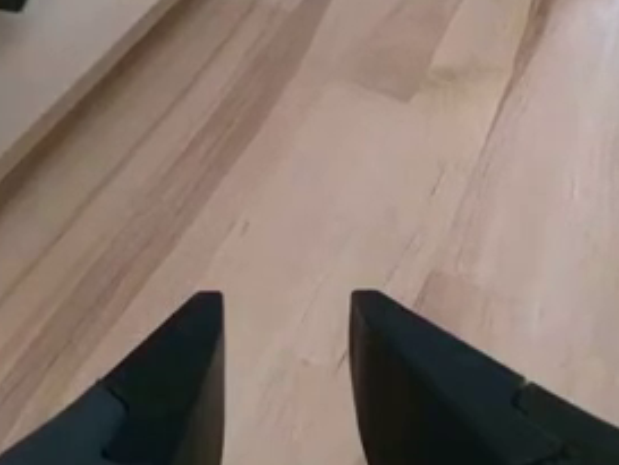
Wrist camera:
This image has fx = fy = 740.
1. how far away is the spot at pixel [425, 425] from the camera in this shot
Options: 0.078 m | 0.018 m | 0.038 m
0.078 m
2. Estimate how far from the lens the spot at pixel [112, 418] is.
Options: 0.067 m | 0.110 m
0.067 m
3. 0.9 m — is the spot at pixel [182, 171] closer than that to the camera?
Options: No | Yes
Yes
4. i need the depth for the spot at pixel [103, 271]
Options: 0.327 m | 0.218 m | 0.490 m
0.327 m
